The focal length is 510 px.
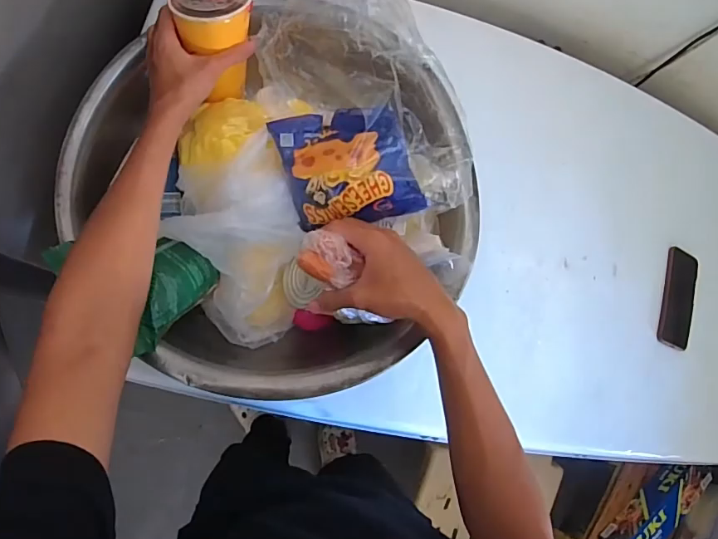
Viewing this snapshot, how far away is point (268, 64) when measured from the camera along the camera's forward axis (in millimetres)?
517

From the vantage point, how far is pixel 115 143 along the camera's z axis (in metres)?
0.526

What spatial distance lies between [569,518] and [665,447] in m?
1.177

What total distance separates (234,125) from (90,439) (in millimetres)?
364

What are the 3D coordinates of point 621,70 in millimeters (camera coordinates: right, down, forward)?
(528, -389, 851)

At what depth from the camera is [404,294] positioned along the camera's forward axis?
0.441 m

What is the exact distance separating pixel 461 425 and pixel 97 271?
1.071 ft

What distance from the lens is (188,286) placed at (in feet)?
1.651

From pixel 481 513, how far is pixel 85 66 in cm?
75.1

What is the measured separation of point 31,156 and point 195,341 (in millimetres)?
329

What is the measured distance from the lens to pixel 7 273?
0.527 metres

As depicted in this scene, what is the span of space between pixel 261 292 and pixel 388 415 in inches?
10.32

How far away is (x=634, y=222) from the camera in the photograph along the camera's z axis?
759 mm

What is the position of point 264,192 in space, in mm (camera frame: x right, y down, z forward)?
(-97, -81, 519)

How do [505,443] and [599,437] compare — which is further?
[599,437]

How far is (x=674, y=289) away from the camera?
29.71 inches

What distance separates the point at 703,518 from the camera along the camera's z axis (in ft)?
3.539

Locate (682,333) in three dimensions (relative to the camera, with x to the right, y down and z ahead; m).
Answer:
(0.566, 0.097, 0.748)

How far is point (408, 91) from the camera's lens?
18.44 inches
